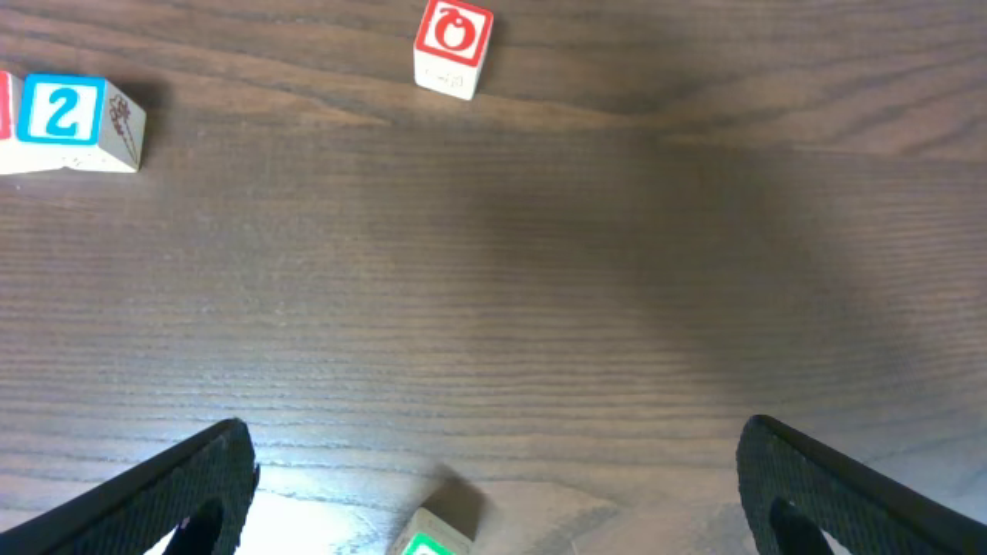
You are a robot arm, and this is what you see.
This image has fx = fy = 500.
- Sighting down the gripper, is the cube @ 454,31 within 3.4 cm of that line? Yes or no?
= No.
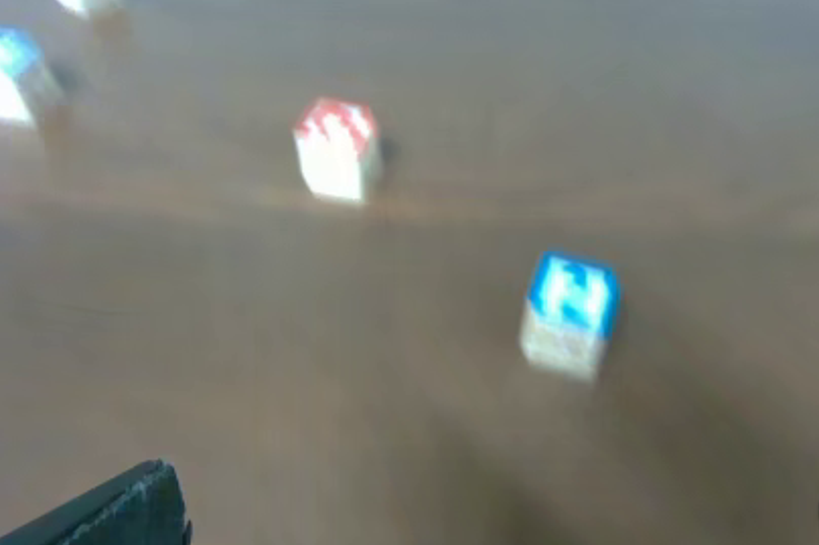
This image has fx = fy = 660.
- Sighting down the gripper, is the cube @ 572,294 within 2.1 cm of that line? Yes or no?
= No.
